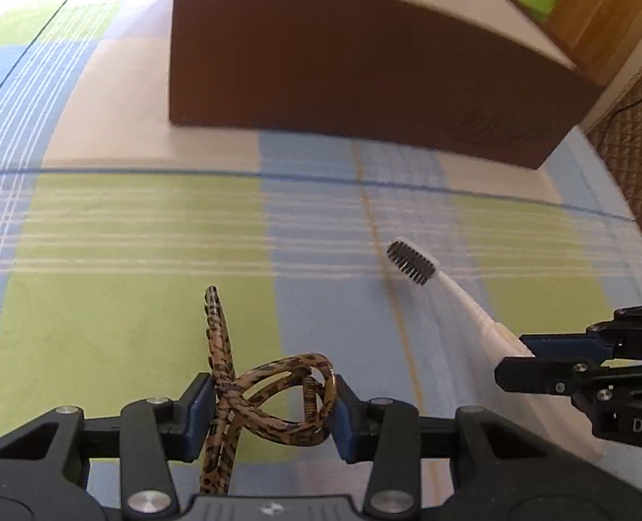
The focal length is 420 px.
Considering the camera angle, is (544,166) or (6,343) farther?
(544,166)

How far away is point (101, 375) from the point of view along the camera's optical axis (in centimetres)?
16.7

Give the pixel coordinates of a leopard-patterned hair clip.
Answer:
(269, 401)

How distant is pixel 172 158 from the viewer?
0.25 m

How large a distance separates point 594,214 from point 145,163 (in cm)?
42.3

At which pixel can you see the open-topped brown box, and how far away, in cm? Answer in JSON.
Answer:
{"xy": [364, 56], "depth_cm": 24.0}

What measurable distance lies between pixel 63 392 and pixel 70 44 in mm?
312

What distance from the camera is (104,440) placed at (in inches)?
3.34

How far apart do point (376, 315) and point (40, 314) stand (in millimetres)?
180

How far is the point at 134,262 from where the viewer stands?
0.20 metres

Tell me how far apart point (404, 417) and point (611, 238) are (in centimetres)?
39.7

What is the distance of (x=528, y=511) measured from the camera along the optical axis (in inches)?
2.07

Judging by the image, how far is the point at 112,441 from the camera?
86 millimetres

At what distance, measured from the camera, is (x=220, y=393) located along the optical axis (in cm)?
13.7

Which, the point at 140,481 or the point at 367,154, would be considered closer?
the point at 140,481

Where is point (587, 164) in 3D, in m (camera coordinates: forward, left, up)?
(0.427, -0.331, 0.120)

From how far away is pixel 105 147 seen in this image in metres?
0.24

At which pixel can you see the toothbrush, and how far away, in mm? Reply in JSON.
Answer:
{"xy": [508, 344], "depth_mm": 191}

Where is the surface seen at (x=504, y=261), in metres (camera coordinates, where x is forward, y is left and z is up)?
(0.286, -0.136, 0.001)

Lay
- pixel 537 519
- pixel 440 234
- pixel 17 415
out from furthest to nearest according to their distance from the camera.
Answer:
pixel 440 234 > pixel 17 415 > pixel 537 519
